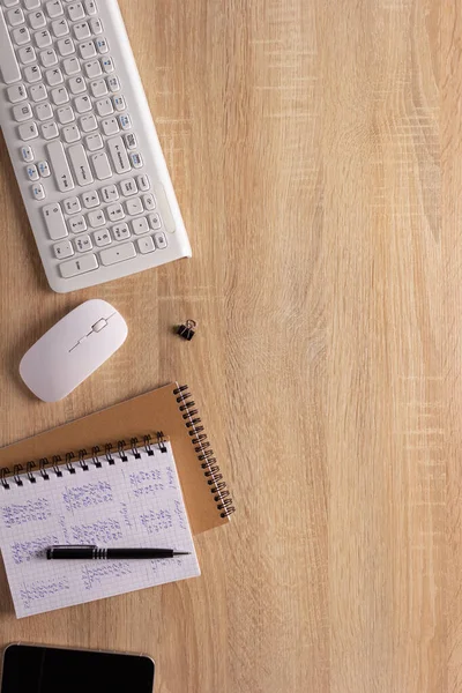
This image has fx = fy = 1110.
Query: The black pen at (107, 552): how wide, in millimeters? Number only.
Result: 9
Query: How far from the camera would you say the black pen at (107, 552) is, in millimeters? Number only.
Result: 1077
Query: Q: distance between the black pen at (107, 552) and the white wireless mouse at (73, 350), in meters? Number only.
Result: 0.199
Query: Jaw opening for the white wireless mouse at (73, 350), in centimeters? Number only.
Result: 5.9
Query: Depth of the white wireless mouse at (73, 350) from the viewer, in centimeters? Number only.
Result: 107.4
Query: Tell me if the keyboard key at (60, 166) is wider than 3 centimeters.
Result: No.
